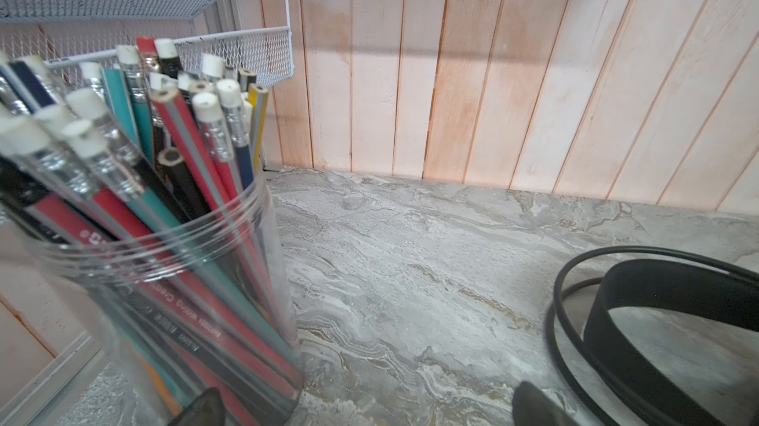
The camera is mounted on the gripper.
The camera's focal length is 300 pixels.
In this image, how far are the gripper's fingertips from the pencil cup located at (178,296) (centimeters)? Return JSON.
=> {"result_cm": 7.7}
